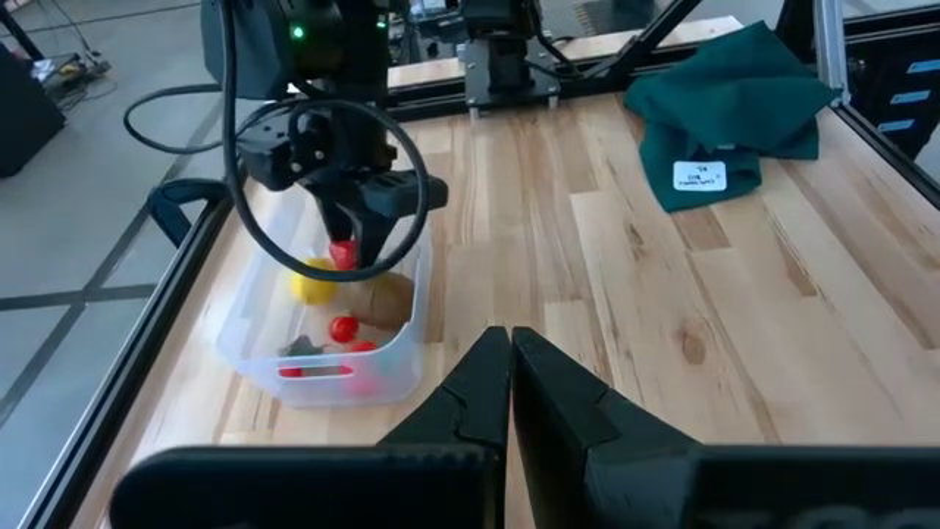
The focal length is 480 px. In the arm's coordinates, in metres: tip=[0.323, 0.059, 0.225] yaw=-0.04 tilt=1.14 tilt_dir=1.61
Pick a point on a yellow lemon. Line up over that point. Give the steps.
Yellow lemon: pixel (315, 293)
Spot straight below the gripper: below the picture
Gap right in the picture ≈ -0.190 m
Gap up in the picture ≈ 0.225 m
Picture right, in the arm's axes = (cos(yaw), sin(yaw)) = (cos(-0.04), sin(-0.04)) = (0.999, -0.040)
Picture up, in the arm's axes = (-sin(yaw), cos(yaw)) = (0.040, 0.999)
Move = gap right × picture right + gap up × picture up = -0.190 × (0.999, -0.040) + 0.225 × (0.040, 0.999) = (-0.181, 0.232) m
Target = tip + move = (0.323, 0.059) + (-0.181, 0.232) = (0.142, 0.291) m
Distance to move = √((-0.181)² + 0.232²) = 0.294 m
Already lined up (within 0.02 m)? 0.294 ≥ 0.02, so no
